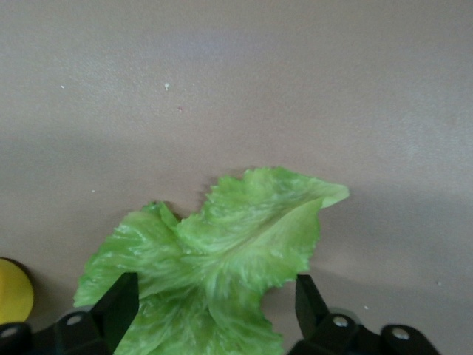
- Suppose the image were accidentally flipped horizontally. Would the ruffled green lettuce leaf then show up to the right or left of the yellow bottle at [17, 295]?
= left
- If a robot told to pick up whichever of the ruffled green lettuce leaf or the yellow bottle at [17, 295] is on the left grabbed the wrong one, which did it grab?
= the ruffled green lettuce leaf
